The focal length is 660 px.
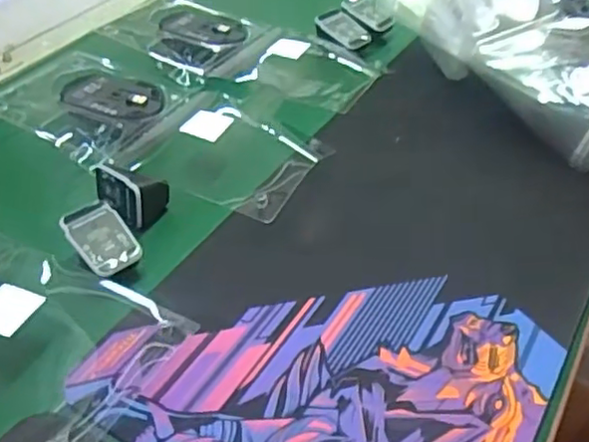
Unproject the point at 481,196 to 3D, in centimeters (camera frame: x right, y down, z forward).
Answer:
(18.2, -2.4, 63.8)

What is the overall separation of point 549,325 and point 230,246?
0.270 metres

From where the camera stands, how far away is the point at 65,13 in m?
0.935

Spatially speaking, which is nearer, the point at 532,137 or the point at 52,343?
the point at 52,343

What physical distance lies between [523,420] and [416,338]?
3.67 inches

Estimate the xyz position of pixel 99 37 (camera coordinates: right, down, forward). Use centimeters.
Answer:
(-23.3, -22.0, 78.7)

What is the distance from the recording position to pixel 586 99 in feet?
2.093

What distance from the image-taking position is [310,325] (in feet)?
1.652

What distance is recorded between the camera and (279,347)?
487 millimetres

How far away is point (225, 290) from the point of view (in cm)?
58.1

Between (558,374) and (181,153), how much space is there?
40.7 cm

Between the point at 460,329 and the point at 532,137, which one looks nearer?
the point at 460,329

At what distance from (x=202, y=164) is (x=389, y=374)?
0.313 meters

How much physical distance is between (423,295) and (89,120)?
0.382 metres

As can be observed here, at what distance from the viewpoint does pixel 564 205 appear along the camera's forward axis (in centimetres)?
61.8

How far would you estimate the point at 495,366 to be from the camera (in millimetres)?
475

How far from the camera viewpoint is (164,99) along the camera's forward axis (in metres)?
0.696

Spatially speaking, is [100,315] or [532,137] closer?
[100,315]

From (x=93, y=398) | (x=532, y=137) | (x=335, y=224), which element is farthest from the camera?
(x=532, y=137)

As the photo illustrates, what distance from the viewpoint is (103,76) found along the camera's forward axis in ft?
2.409

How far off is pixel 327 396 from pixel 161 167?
0.312 meters

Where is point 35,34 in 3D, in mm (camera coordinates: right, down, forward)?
(-344, -248, 874)

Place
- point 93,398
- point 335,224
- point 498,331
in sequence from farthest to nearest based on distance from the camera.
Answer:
point 335,224 → point 498,331 → point 93,398
